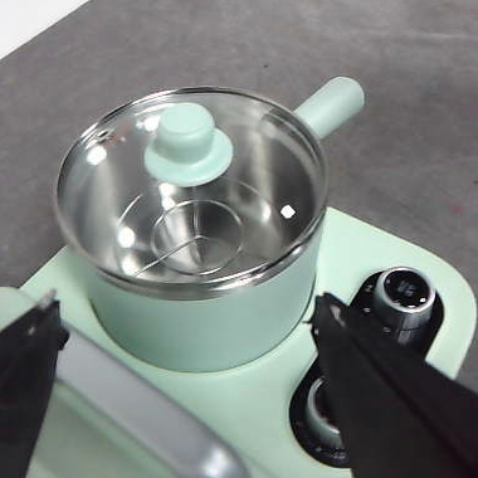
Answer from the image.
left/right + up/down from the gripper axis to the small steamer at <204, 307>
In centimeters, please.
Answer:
To center the small steamer at <204, 307> on the tool axis, the gripper moves 0.7 centimeters right and 9.2 centimeters down.
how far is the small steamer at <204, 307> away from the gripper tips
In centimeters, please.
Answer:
From the end effector fingertips to the small steamer at <204, 307> it is 16.9 centimeters.
